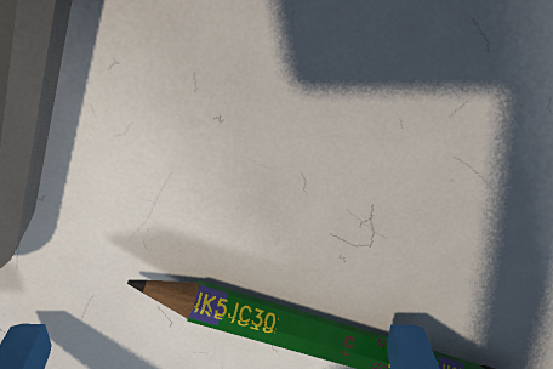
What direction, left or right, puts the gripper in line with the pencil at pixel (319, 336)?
I'd say right.

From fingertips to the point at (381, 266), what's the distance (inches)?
approx 1.6 in

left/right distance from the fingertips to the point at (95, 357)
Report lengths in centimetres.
Close to 3.4 cm to the left.

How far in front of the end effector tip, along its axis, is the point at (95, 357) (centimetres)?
Estimated 0.7 cm.

